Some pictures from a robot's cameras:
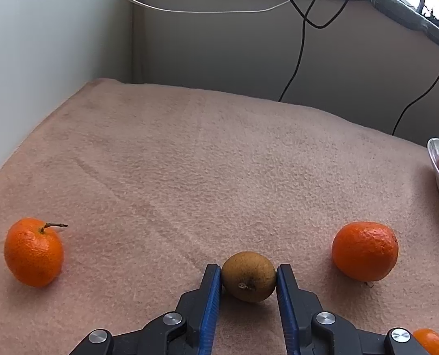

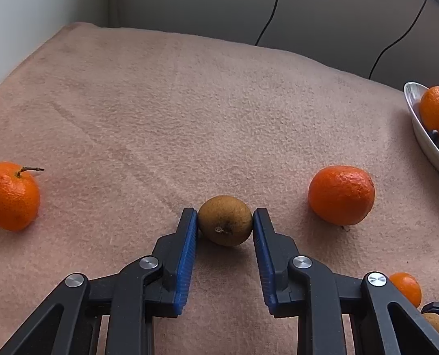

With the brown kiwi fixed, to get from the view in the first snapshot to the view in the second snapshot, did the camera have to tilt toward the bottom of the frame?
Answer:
yes
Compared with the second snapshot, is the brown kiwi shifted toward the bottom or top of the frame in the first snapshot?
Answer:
bottom
